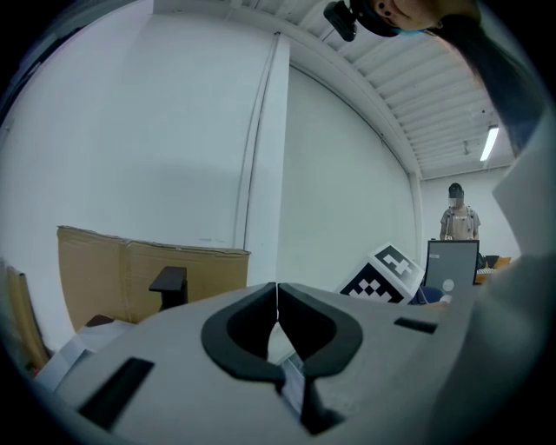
[INFO] straight-line distance the surface at (x=348, y=210) to the surface at (x=262, y=193) (mm): 824
[INFO] the surface at (x=316, y=155)/the surface at (x=354, y=153) closer to camera: surface at (x=316, y=155)
[INFO] the surface at (x=350, y=149) depth (mm): 1061
